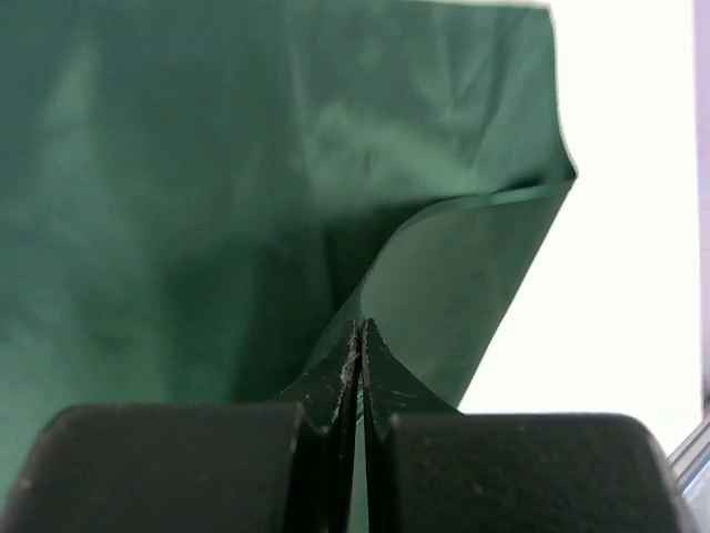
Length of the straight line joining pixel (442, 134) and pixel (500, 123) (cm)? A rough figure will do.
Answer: 6 centimetres
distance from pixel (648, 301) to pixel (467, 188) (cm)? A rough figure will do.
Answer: 31 centimetres
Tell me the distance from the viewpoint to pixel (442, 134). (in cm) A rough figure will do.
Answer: 30 centimetres
